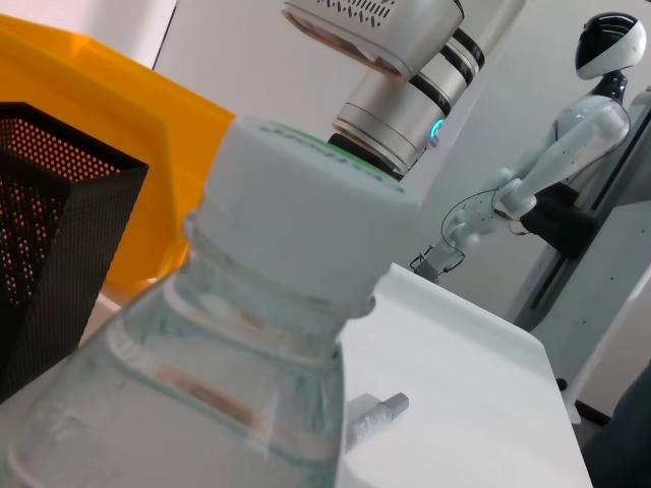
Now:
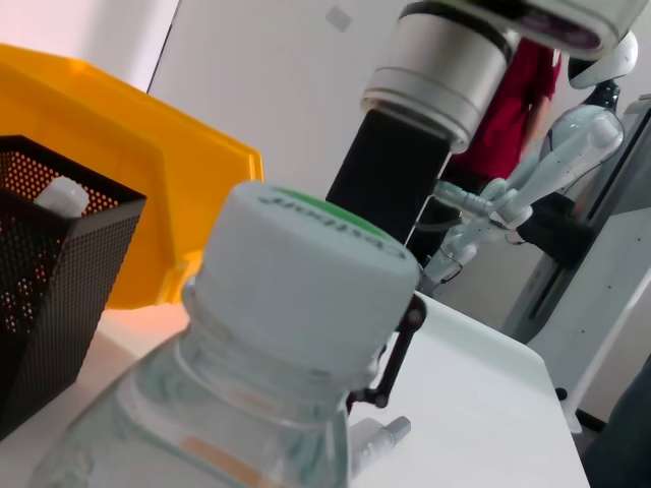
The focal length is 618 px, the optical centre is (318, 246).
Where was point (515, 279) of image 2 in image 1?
[517, 269]
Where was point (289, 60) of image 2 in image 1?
[294, 41]
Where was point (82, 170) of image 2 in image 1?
[84, 137]
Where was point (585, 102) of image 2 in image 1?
[591, 92]
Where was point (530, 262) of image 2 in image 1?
[532, 255]
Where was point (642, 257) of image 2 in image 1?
[645, 249]
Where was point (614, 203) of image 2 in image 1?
[619, 195]
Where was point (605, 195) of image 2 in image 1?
[610, 186]
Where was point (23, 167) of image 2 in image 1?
[26, 134]
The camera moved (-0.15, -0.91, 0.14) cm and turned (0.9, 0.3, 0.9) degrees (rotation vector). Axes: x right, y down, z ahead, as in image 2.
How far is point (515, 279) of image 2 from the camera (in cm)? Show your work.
In image 1: (517, 269)
Lens distortion: small
Without the rotation = (517, 269) rotated by (-0.9, -0.3, -0.9) degrees = (514, 276)
Parallax in y = 276 - 279 = -3 px, too small to triangulate
Depth by eye ≈ 238.1 cm
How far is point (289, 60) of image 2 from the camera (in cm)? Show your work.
In image 1: (294, 41)
Lens distortion: small
Without the rotation = (294, 41) rotated by (-0.9, -0.3, -0.9) degrees = (288, 52)
Parallax in y = 52 - 60 = -8 px, too small to triangulate
Depth by eye ≈ 79.2 cm
